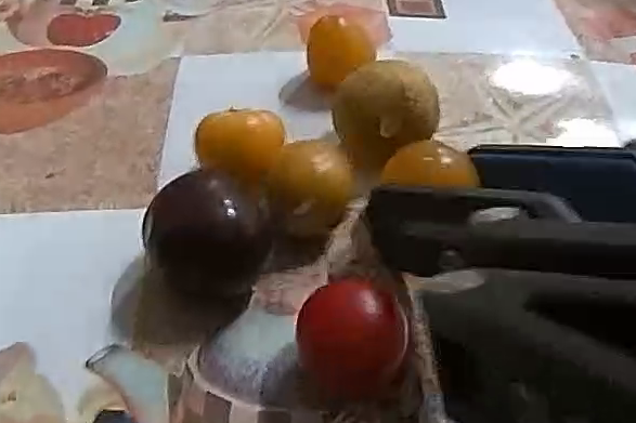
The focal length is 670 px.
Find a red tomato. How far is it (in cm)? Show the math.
Location: (350, 329)
Edges: (352, 278), (352, 398)
Size in the image = 398 - 278 = 120 px
True size ≈ 2.3 cm
Distance from the camera = focal length * true size / size in the image = 670 * 2.3 / 120 = 12.8 cm
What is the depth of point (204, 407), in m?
0.131
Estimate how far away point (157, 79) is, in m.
0.194
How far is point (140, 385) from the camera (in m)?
0.134
